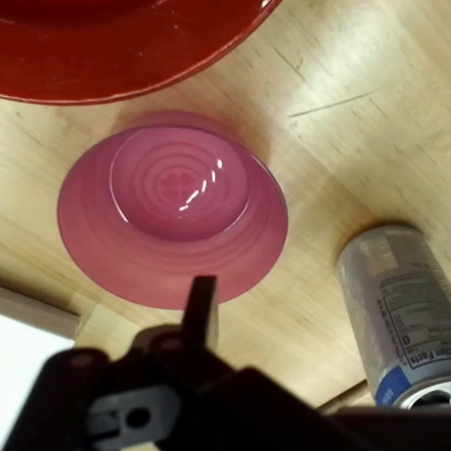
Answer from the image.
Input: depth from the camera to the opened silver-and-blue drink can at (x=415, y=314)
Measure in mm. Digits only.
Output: 256
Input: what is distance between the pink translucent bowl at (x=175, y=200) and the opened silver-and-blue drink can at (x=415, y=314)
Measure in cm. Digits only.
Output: 15.4
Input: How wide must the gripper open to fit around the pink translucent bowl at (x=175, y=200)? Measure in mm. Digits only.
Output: 115
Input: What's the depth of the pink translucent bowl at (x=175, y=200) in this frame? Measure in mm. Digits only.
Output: 298
